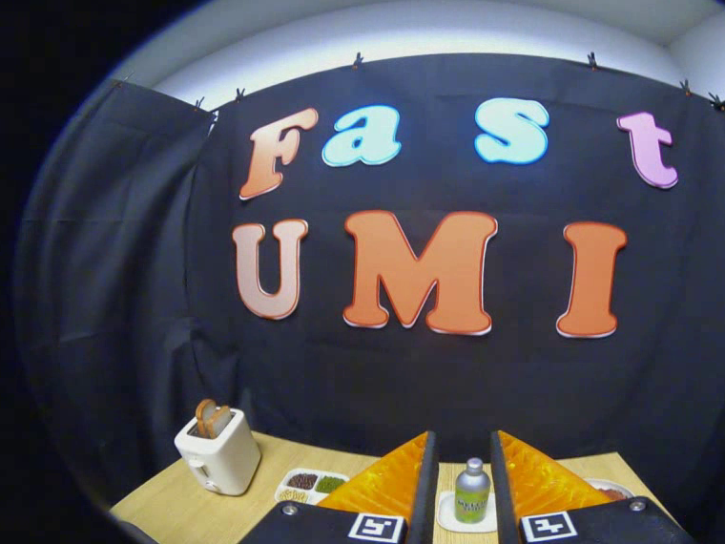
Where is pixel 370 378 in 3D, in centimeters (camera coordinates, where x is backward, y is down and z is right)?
(-75.0, 30.3, 0.9)

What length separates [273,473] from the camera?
0.584 metres

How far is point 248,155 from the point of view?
2.991 ft

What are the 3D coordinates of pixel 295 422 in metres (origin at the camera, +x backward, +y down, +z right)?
(-0.879, 0.522, -0.250)

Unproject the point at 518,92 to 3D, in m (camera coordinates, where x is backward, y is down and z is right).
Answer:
(-0.601, -0.546, 0.335)

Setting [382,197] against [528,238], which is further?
[382,197]

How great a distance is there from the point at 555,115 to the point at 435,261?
1.708 ft

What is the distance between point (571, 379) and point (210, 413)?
0.843 meters

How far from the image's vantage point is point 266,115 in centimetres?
89.4

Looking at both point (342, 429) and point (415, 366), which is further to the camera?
point (342, 429)

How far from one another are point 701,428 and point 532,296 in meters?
0.699

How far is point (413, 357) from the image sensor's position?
704 mm

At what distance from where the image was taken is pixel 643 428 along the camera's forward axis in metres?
0.452

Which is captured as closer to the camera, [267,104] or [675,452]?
[675,452]

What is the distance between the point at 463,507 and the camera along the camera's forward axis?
1.162ft

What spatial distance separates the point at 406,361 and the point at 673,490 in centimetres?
96.5

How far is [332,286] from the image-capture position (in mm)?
786

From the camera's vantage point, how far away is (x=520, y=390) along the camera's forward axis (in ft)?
1.982

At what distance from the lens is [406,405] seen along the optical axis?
0.711 metres

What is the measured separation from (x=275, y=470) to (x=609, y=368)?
86.7 centimetres

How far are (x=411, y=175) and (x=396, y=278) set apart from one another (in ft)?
0.920
